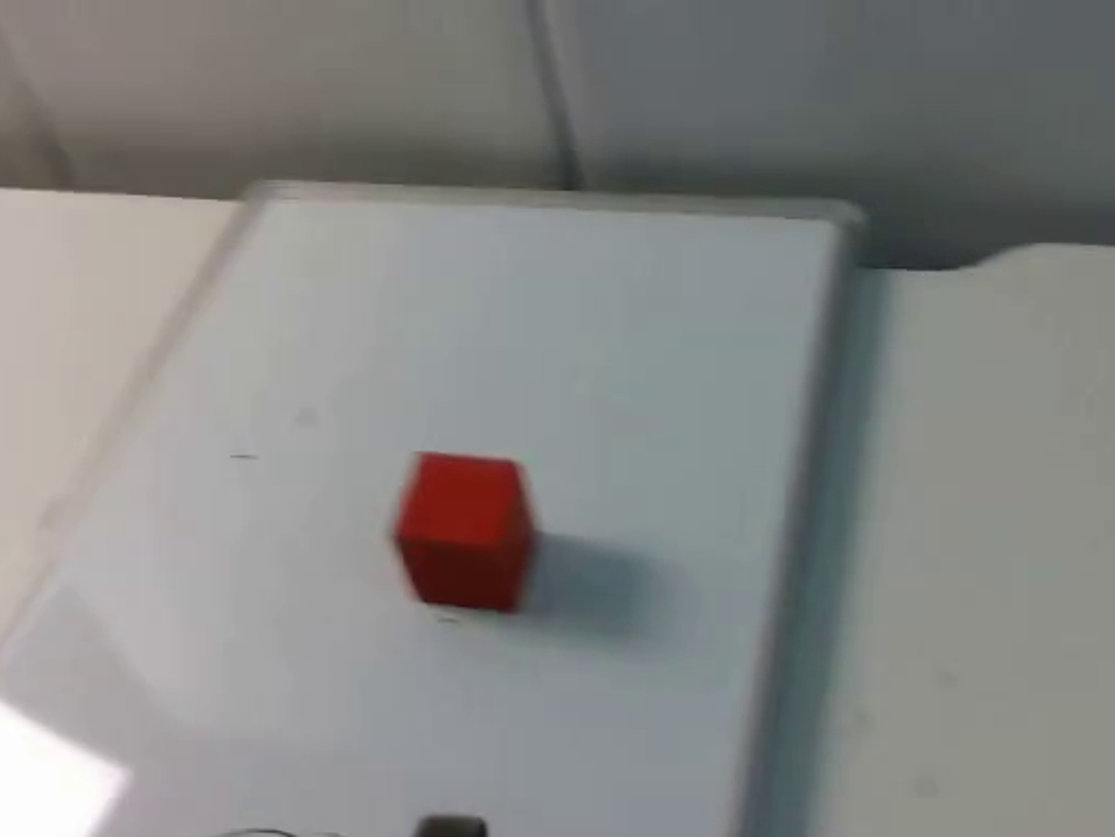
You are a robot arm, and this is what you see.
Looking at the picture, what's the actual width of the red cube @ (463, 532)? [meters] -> 0.064 meters
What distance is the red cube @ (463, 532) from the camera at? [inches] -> 22.8 inches
